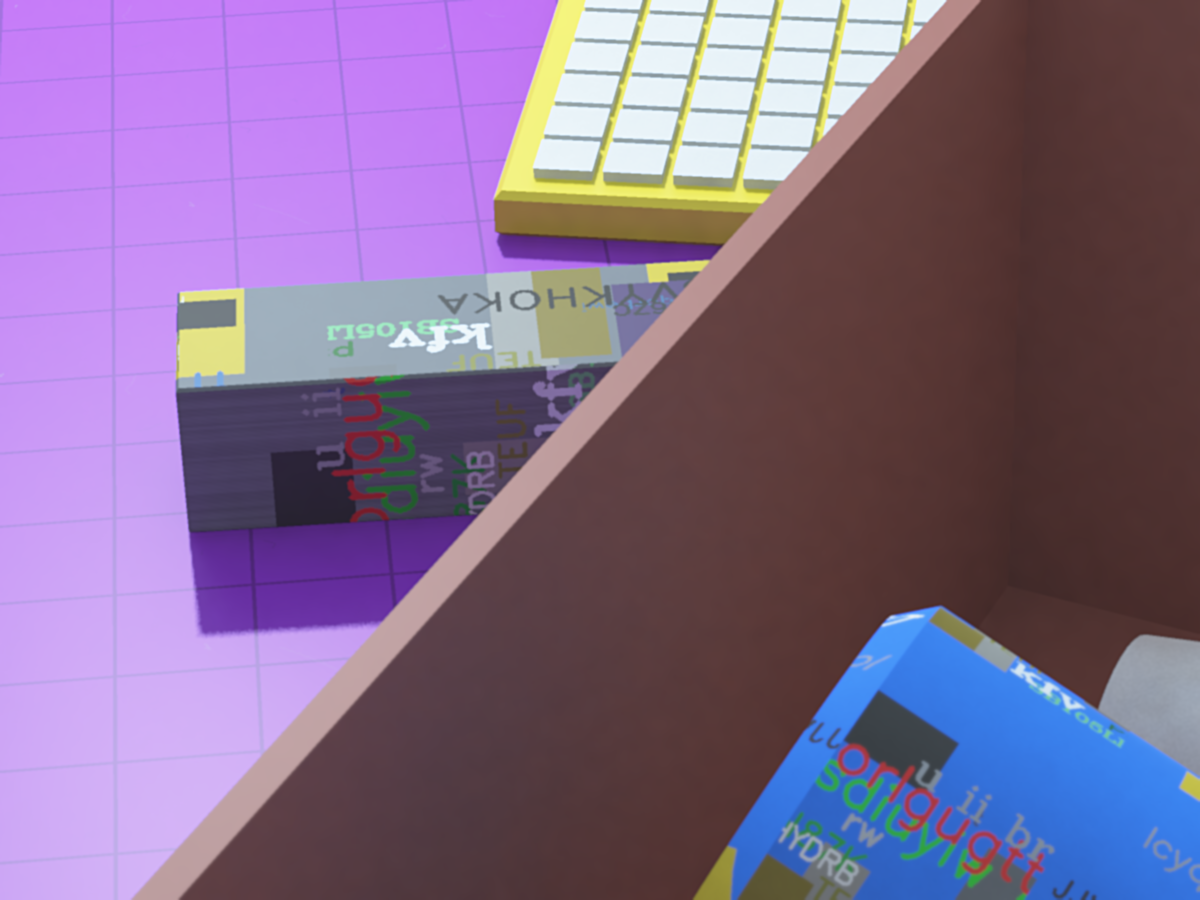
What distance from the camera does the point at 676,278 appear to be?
104.2cm

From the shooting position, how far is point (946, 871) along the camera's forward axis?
0.659 meters

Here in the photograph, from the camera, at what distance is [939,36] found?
871 millimetres

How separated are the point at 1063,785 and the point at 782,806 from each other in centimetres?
4.5

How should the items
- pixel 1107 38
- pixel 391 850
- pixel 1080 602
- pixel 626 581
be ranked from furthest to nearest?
pixel 1080 602
pixel 1107 38
pixel 626 581
pixel 391 850

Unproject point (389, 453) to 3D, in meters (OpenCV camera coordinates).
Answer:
(-0.051, 0.001, 1.019)

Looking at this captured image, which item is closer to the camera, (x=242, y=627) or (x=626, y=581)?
(x=626, y=581)

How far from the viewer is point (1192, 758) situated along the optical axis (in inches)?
33.69

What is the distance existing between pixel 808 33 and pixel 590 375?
22.4cm

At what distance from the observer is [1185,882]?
665mm

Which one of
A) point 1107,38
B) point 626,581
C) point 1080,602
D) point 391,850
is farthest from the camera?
point 1080,602

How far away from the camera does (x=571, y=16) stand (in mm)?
1221

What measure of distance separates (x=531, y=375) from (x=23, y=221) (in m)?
0.209

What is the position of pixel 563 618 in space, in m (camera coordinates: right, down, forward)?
(-0.007, 0.030, 0.754)

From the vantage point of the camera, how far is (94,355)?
1098mm

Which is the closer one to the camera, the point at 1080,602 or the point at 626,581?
the point at 626,581

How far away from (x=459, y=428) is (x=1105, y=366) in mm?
162

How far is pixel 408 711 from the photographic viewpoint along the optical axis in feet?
2.306

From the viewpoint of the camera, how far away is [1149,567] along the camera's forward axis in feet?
3.197

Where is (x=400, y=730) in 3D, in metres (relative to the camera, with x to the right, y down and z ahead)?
(-0.033, 0.047, 0.702)

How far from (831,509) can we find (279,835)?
0.230 meters

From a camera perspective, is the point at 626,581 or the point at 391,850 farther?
the point at 626,581

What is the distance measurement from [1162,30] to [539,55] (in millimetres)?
359
